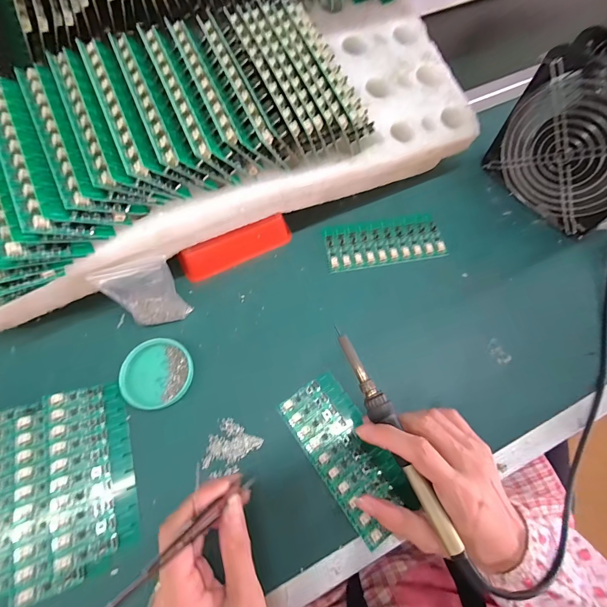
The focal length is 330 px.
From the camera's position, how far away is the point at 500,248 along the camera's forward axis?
1.279 ft

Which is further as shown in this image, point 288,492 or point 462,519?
point 288,492

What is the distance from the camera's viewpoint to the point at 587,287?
367mm

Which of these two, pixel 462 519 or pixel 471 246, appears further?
pixel 471 246

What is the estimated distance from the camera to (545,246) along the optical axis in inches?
15.36

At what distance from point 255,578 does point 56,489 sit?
0.181m

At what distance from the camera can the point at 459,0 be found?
22.85 inches

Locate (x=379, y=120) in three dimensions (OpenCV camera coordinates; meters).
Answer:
(0.083, -0.199, 0.358)

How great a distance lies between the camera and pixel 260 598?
21.4cm

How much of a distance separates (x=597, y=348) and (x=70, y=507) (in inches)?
20.10

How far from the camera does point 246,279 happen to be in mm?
376

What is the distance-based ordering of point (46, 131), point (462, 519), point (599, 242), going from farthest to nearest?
1. point (599, 242)
2. point (46, 131)
3. point (462, 519)

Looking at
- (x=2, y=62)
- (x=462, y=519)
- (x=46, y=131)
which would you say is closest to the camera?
(x=462, y=519)

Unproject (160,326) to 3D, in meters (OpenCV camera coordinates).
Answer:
(-0.152, 0.024, 0.350)

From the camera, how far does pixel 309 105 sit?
0.277 metres

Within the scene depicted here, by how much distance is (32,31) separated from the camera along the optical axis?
0.278m

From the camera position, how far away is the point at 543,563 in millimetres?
242

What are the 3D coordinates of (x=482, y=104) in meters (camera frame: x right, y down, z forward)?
(0.230, -0.255, 0.422)

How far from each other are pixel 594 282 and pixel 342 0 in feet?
1.422

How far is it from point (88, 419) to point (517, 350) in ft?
1.422

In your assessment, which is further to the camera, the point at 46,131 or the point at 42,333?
the point at 42,333

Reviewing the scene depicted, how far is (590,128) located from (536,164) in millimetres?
58

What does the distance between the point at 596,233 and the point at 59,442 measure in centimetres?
58.9
